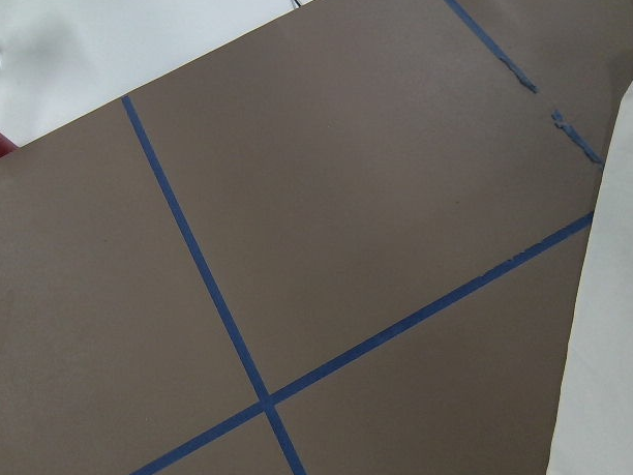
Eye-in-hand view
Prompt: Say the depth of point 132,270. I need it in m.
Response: 0.499 meters.

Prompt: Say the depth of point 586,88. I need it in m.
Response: 0.519 meters.

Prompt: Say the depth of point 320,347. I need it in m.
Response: 0.451 meters.

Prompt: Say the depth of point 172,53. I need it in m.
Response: 0.722 meters.

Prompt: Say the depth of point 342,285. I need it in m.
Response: 0.471 meters.

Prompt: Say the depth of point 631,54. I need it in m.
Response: 0.528 meters.

